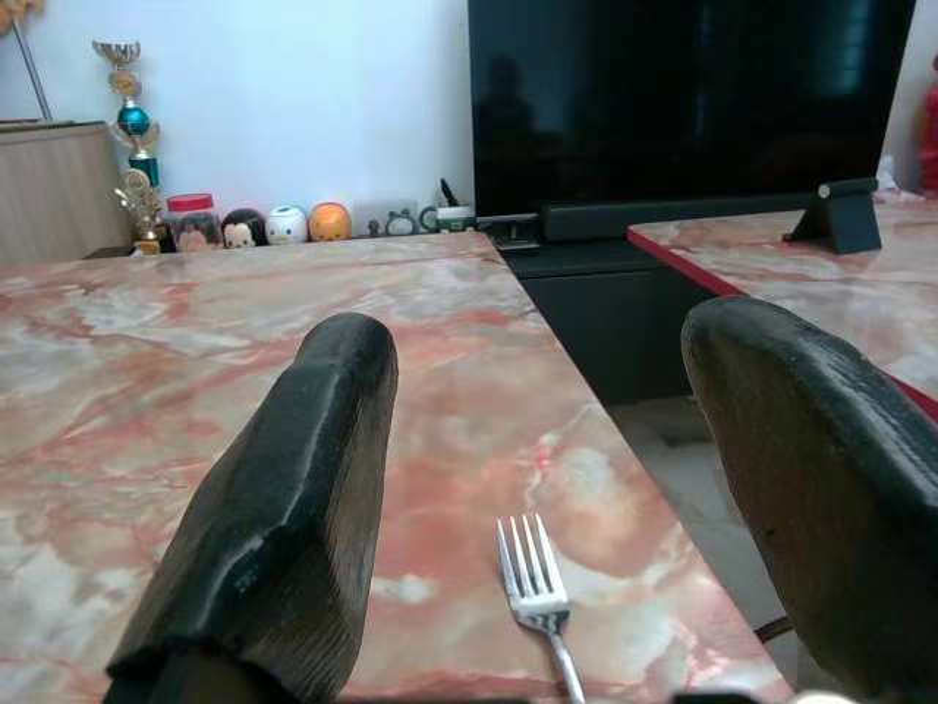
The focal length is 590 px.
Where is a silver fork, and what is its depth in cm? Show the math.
Pixel: (538, 588)
Edges: (515, 620), (569, 602)
Size in pixels = √((569 − 515)² + (620 − 602)²) = 57 px
True size ≈ 2.5 cm
Depth = focal length × true size ÷ size in pixels = 590 × 2.5 ÷ 57 = 25.9 cm
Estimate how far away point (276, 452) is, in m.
0.061
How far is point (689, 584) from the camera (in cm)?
26.0
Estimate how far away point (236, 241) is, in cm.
143.0
